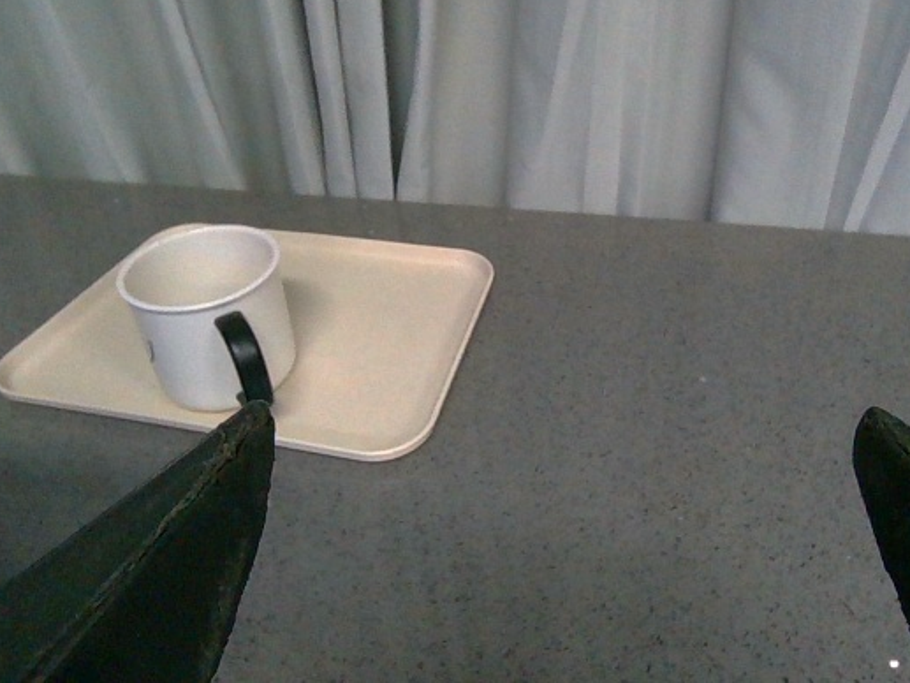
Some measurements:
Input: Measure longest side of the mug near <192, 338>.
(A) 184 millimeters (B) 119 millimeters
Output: B
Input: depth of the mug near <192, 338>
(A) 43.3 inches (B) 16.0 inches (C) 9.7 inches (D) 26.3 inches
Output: B
